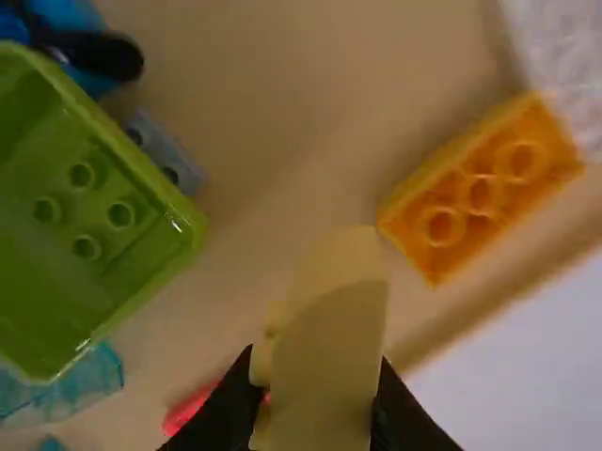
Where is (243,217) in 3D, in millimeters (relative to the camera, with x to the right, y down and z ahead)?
(-24, -4, 133)

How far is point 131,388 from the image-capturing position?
14.7cm

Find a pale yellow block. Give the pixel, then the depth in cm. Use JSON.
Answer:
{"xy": [330, 348], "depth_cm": 6.2}

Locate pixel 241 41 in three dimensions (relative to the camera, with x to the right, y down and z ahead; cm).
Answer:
(-2.2, -6.2, 12.0)

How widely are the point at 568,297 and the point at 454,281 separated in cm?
5.0

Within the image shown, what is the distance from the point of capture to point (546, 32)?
110mm

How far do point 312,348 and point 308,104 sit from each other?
89 mm

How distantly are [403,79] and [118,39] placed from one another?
0.09 metres

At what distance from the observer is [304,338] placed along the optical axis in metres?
0.06

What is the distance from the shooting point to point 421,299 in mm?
142

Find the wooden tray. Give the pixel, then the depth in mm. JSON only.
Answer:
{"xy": [273, 85], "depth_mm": 124}

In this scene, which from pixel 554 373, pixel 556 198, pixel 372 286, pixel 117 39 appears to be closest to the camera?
pixel 372 286

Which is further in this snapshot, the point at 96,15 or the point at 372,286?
the point at 96,15

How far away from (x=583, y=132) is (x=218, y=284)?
0.444ft

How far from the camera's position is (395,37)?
12.1 centimetres

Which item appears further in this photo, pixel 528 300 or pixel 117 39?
pixel 528 300

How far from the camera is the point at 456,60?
123mm

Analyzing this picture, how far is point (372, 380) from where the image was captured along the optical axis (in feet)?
0.23

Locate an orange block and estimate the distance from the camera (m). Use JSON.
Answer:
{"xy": [470, 197], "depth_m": 0.115}

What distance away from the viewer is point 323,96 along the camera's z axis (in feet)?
0.41
